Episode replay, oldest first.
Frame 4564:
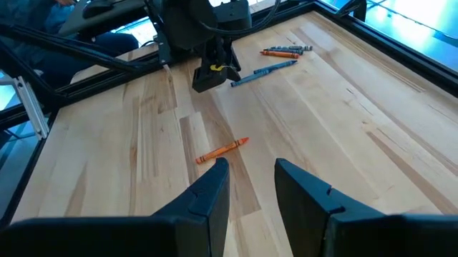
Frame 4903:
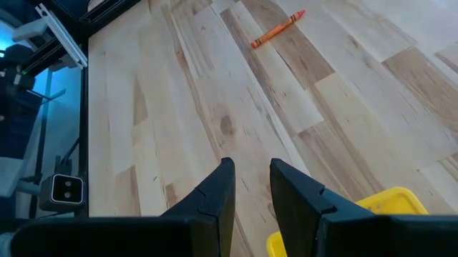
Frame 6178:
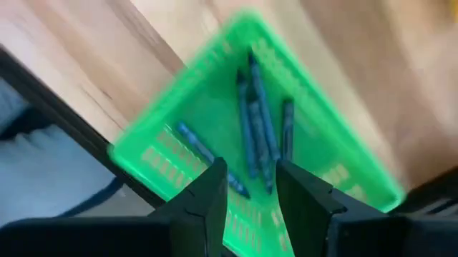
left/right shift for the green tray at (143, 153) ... Left 6.9 cm.
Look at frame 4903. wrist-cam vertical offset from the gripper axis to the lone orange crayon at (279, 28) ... Up 7.4 cm.
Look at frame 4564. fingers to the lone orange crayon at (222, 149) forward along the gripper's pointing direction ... 24.1 cm.
